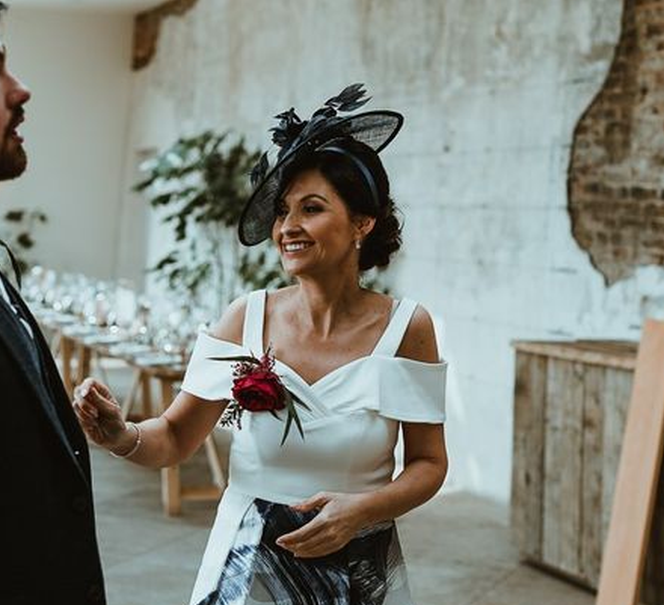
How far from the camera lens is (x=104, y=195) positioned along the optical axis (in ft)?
49.4

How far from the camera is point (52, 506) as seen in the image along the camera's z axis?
182cm

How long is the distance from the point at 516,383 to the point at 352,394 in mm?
3507

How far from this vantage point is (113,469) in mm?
8135

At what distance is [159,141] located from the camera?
14.0 metres

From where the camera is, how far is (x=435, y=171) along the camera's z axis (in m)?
8.29

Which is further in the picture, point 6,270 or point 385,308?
point 385,308

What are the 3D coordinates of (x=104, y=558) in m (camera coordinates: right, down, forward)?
(-1.03, 1.17, 6.03)

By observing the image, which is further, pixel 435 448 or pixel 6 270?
pixel 435 448

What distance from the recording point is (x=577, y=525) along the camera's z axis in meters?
5.53

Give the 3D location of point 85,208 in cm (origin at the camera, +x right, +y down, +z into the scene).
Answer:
(-281, -107, 1501)

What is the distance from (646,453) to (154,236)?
10187 millimetres

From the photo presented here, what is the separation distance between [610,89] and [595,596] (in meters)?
2.61

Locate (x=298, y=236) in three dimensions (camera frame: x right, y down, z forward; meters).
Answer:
(-0.07, -0.13, 2.54)

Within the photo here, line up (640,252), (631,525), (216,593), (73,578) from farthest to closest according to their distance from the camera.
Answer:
(640,252), (631,525), (216,593), (73,578)

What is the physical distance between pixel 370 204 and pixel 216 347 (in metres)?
0.42

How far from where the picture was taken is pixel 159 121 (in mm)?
14030

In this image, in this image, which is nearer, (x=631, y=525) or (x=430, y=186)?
(x=631, y=525)

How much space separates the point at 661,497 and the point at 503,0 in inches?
140

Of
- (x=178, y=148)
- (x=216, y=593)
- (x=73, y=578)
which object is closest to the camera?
(x=73, y=578)

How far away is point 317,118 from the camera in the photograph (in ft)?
8.49

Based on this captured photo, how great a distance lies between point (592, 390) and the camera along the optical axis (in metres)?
5.44

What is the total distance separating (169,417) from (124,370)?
10151 millimetres
